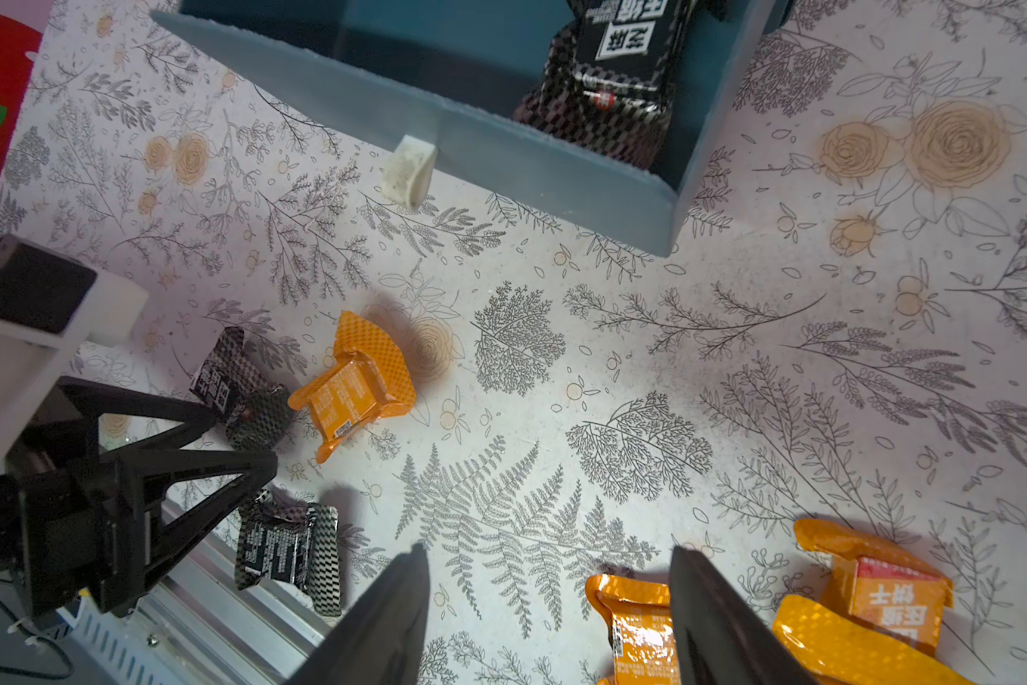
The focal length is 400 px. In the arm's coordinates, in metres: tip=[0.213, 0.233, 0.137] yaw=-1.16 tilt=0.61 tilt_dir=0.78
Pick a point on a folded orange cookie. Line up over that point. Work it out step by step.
Folded orange cookie: pixel (636, 643)
Spot straight below the gripper: (603, 474)
Offset right in the picture ~ 0.017 m
Offset up in the picture ~ -0.072 m
Picture right, in the arm's axes = (cos(yaw), sin(yaw)) = (cos(-1.16), sin(-1.16)) = (0.399, -0.917)
Picture up, in the arm's axes = (-sin(yaw), cos(yaw)) = (0.917, 0.399)
Move = offset right * picture right + offset up * picture up = 0.017 * (0.399, -0.917) + (-0.072) * (0.917, 0.399) = (-0.059, -0.044) m
Target = tip + move = (0.213, 0.233) + (-0.059, -0.044) = (0.154, 0.189) m
Length of the move = sqrt((-0.059)**2 + (-0.044)**2) = 0.074 m
Already lined up (within 0.02 m)? 0.074 >= 0.02, so no
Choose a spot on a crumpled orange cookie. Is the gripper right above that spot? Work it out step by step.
Crumpled orange cookie: pixel (872, 626)
Spot straight below the gripper: (603, 474)
Offset right in the picture ~ 0.114 m
Offset up in the picture ~ -0.049 m
Picture right, in the arm's axes = (cos(yaw), sin(yaw)) = (cos(-1.16), sin(-1.16)) = (0.399, -0.917)
Picture up, in the arm's axes = (-sin(yaw), cos(yaw)) = (0.917, 0.399)
Move = offset right * picture right + offset up * picture up = 0.114 * (0.399, -0.917) + (-0.049) * (0.917, 0.399) = (0.001, -0.124) m
Target = tip + move = (0.213, 0.233) + (0.001, -0.124) = (0.214, 0.109) m
Length of the move = sqrt(0.001**2 + (-0.124)**2) = 0.124 m
Lined up (within 0.02 m)? 0.124 >= 0.02, so no
